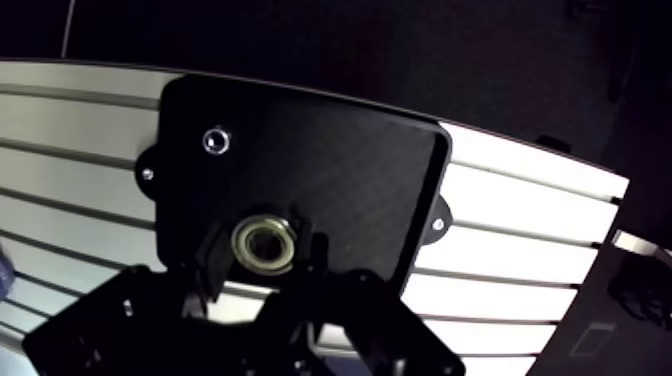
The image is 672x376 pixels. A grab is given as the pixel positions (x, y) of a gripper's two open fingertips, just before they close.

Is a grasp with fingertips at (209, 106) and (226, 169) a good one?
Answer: Yes

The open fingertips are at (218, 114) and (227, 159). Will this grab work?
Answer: Yes

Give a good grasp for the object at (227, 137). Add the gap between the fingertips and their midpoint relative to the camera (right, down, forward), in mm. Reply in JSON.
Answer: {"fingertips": [[196, 119], [241, 157]], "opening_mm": 41, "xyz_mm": [-77, -41, 251]}

